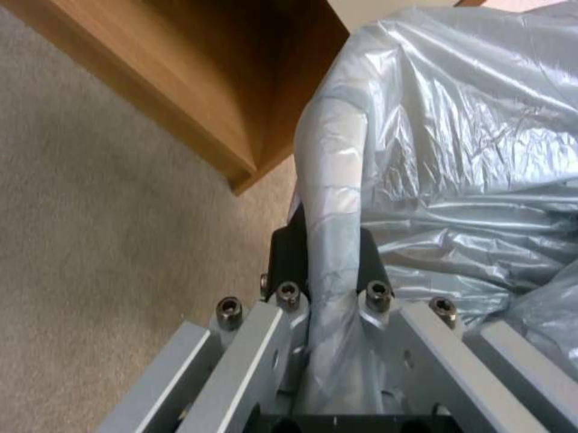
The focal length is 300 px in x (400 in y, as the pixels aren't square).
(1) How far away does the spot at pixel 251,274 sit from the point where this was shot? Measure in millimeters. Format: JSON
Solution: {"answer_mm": 468}
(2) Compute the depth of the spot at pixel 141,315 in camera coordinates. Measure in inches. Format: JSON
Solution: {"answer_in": 13.9}
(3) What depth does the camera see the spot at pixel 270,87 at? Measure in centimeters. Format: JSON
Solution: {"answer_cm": 50.1}
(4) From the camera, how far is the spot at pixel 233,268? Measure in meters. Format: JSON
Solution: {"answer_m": 0.450}
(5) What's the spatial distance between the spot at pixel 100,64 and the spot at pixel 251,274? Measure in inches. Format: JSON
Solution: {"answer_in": 11.5}
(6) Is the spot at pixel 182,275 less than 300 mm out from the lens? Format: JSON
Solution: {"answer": false}
